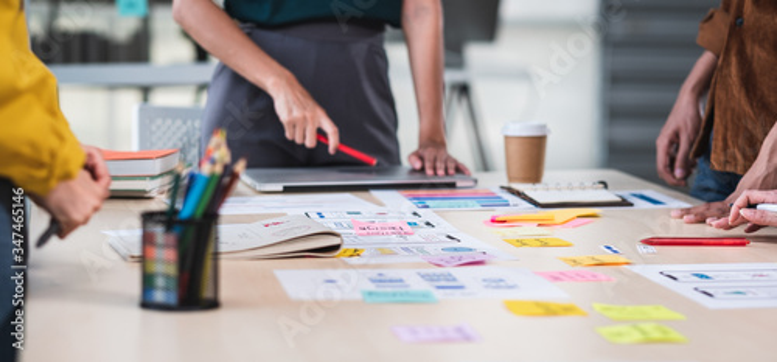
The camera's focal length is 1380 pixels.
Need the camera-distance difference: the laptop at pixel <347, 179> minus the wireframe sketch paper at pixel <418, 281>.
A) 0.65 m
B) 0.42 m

A

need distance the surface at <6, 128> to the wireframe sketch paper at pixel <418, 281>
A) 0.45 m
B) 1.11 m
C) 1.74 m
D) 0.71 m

A

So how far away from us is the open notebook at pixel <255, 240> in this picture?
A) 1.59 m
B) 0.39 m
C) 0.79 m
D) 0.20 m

A

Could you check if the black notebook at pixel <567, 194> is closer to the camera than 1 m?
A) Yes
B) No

B

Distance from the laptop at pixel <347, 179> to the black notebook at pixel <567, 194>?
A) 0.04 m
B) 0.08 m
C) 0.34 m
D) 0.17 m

C

